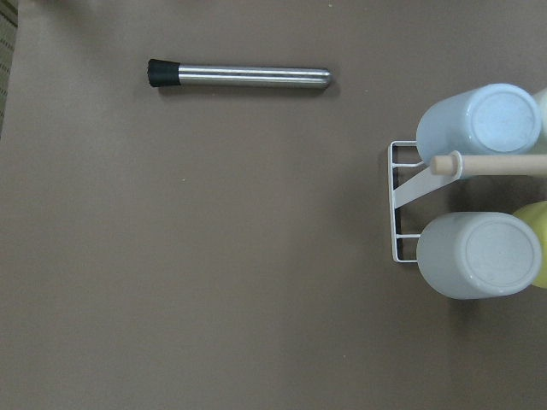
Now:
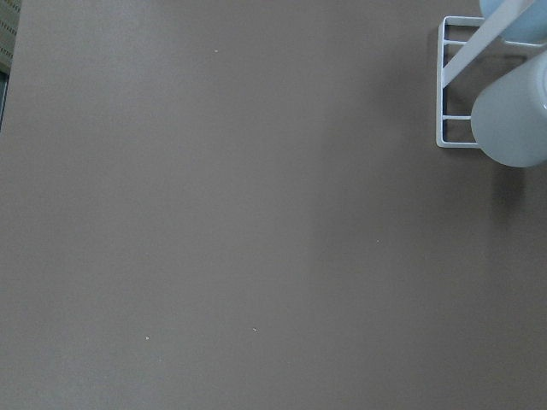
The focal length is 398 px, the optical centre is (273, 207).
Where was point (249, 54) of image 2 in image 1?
[214, 181]
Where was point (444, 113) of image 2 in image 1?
[398, 231]
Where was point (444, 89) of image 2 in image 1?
[396, 209]
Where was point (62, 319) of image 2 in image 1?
out of view
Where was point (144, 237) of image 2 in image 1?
[121, 364]
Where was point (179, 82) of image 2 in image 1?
[149, 211]
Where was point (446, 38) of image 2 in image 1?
[395, 160]
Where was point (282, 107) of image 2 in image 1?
[247, 230]
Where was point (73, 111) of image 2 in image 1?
[51, 243]
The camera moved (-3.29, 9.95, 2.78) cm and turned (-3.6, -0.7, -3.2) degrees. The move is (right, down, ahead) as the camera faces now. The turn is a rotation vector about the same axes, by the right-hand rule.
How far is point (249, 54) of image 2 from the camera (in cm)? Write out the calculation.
In image 1: (214, 181)
Lens distortion: small
Without the rotation = (214, 181) rotated by (3.6, 0.7, 3.2) degrees = (221, 153)
Parallax in y = 153 − 54 = 99 px
Pixels from centre = 153 − 207 = -54 px
Depth = (focal length × move down − pixels from centre × move ahead) ÷ parallax = (398 × 9.95 − (-54) × 2.78) ÷ 99 = (3960.1 − (-150.12)) ÷ 99 = 4110.22 ÷ 99 = 41.5 cm
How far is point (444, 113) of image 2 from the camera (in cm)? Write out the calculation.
In image 1: (398, 231)
Lens distortion: small
Without the rotation = (398, 231) rotated by (3.6, 0.7, 3.2) degrees = (402, 213)
Parallax in y = 213 − 113 = 100 px
Pixels from centre = 213 − 207 = 6 px
Depth = (focal length × move down − pixels from centre × move ahead) ÷ parallax = (398 × 9.95 − 6 × 2.78) ÷ 100 = (3960.1 − 16.68) ÷ 100 = 3943.42 ÷ 100 = 39.4 cm
